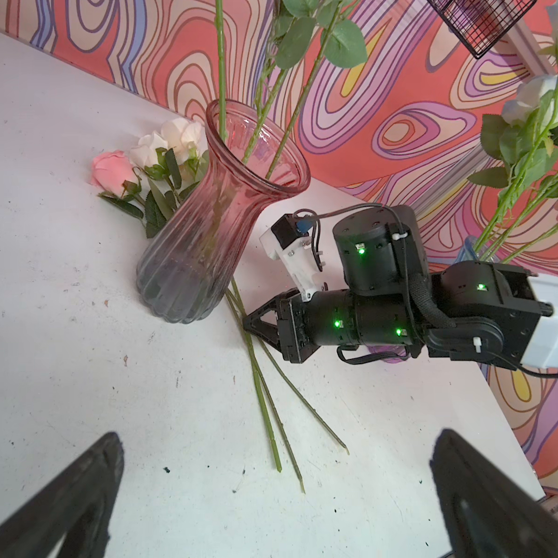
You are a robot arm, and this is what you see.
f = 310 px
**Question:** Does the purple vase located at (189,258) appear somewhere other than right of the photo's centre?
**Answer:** Yes

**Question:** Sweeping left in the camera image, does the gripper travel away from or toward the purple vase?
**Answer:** Toward

